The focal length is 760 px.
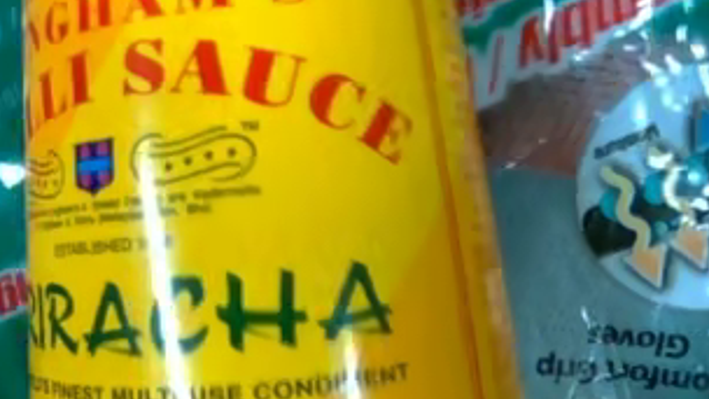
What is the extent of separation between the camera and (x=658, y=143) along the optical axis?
0.320 feet

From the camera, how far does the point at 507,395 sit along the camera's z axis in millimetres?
73

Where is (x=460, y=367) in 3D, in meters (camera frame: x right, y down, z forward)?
(0.010, 0.016, 0.069)

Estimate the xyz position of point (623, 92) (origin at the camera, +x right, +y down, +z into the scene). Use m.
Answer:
(0.033, -0.013, 0.097)

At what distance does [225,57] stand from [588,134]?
5.1 centimetres

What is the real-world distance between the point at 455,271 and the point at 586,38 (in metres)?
0.041

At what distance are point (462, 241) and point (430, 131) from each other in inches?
0.43

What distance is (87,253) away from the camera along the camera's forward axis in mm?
67

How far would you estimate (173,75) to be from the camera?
0.222 ft

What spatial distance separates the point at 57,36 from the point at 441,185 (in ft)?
0.129

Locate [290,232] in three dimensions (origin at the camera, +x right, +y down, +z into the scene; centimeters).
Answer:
(-0.6, 0.3, 6.6)

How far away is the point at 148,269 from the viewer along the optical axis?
6.5 cm

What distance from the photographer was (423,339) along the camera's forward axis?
6.8 centimetres

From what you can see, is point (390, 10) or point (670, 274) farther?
point (670, 274)

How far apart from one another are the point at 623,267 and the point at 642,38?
1.11 inches

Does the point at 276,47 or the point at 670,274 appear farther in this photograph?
the point at 670,274

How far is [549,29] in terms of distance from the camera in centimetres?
9.8

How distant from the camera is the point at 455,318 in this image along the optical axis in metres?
0.070

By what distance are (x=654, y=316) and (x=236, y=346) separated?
6.0 centimetres

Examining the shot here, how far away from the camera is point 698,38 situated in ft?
0.319

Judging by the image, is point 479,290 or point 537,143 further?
point 537,143
